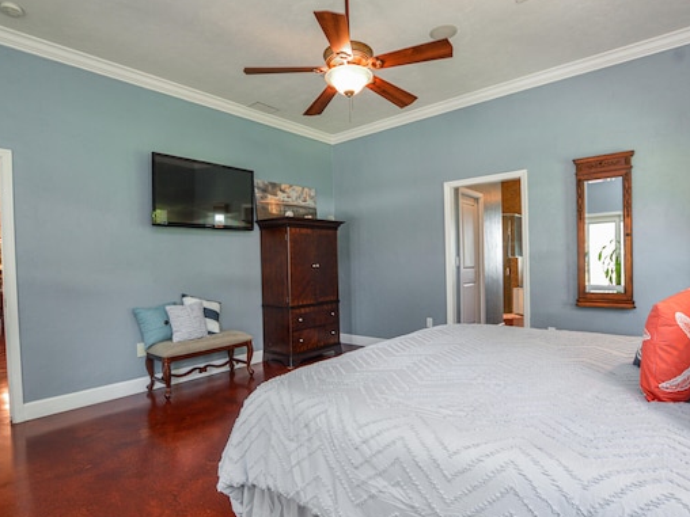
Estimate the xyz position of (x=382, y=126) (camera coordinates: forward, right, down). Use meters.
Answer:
(5.09, 0.49, -1.70)

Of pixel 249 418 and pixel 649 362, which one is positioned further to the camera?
pixel 249 418

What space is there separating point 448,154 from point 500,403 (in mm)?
3783

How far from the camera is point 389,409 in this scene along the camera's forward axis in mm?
1249

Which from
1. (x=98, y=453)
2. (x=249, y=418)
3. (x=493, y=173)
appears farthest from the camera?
(x=493, y=173)

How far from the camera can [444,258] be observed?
459cm

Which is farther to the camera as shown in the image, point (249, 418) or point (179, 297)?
point (179, 297)

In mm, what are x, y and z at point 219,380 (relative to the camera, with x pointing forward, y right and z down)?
(3877, -1270, 1240)

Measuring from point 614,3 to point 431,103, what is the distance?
1954 mm

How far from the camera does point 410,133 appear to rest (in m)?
4.89

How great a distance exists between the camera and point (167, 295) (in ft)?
12.5

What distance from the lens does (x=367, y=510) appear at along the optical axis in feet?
3.68

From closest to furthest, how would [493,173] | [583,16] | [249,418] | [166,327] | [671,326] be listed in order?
[671,326] < [249,418] < [583,16] < [166,327] < [493,173]

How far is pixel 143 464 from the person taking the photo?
2273mm

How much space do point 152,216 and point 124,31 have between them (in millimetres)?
1515

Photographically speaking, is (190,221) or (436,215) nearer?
(190,221)

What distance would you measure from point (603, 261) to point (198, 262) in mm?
3961

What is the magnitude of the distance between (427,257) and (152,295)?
306cm

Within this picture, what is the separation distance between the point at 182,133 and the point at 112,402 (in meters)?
2.65

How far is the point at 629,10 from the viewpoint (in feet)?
9.54

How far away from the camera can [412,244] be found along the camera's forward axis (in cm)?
489

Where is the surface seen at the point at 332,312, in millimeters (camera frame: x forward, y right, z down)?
(4778, -159, 678)

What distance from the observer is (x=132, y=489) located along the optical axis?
2.03 m
